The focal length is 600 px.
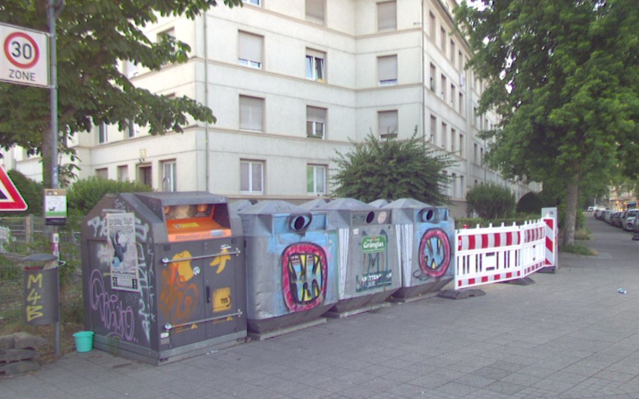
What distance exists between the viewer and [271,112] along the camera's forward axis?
3041 cm

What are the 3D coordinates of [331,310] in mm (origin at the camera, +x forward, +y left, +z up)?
(8421, -183, -1518)

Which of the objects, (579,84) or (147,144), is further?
(147,144)

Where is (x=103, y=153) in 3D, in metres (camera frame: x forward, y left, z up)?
(33.77, 11.92, 2.42)

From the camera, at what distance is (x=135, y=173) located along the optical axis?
31.2 m

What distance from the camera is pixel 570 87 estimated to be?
17.5m

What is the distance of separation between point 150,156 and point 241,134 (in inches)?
192

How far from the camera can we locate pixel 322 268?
25.3ft

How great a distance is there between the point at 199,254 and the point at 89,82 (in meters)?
3.36

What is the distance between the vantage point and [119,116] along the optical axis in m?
9.80

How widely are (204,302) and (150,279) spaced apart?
26.4 inches

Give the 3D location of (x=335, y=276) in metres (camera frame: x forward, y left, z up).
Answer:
(7.99, -0.22, -1.00)

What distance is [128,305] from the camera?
6.65 metres

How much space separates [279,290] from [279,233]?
66cm

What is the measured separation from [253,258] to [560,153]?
14763mm

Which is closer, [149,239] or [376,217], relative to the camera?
[149,239]

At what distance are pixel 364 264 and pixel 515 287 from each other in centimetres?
369

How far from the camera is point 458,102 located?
44.2 m

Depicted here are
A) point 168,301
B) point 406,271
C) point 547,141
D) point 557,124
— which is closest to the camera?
point 168,301

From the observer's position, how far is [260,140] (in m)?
29.8

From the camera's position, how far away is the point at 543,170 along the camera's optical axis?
61.8 feet

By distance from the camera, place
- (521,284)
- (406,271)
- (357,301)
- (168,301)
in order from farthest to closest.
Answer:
(521,284) → (406,271) → (357,301) → (168,301)

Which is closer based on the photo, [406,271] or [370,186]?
[406,271]
